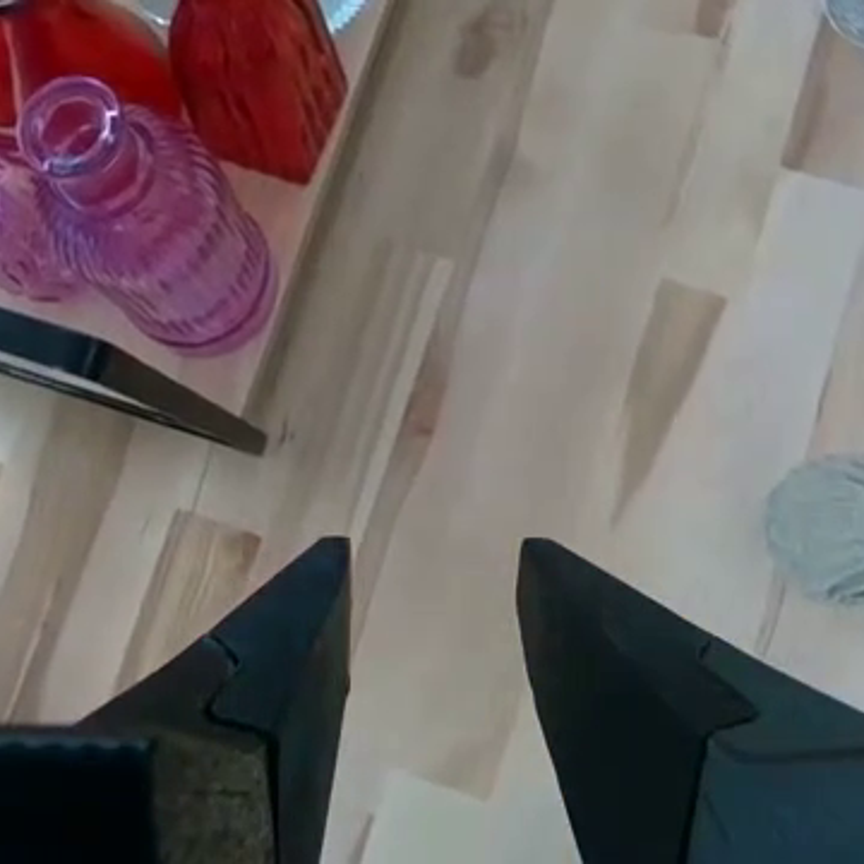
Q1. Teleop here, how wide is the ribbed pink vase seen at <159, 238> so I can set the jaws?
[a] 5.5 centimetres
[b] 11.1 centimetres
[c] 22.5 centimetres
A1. [a] 5.5 centimetres

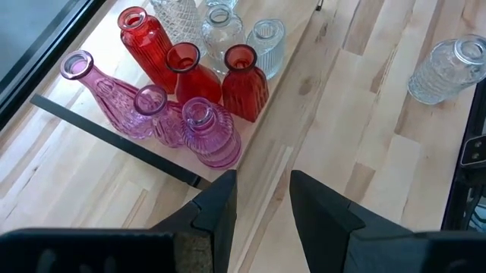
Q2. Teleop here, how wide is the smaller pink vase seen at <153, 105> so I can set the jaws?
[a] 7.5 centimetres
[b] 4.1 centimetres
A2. [b] 4.1 centimetres

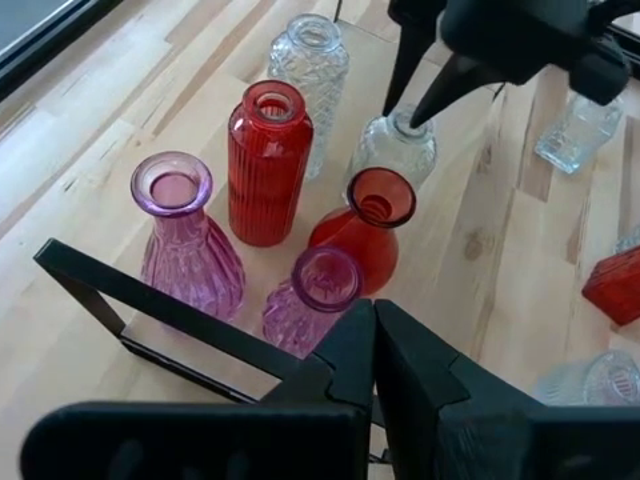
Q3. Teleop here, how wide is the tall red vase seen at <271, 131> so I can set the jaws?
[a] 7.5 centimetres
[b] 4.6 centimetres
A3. [b] 4.6 centimetres

